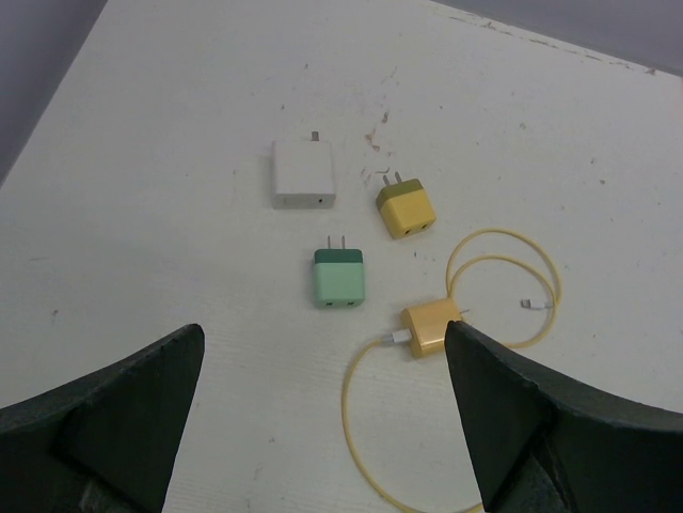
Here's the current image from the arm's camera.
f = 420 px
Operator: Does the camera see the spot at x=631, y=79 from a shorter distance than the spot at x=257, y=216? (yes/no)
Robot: No
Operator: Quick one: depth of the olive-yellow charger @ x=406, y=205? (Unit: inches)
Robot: 14.7 in
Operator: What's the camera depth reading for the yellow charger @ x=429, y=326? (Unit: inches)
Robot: 13.4 in
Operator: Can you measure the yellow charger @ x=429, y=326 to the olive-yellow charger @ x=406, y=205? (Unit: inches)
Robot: 4.3 in
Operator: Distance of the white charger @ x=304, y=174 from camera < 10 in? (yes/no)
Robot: No
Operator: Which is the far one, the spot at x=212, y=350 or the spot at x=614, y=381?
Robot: The spot at x=614, y=381
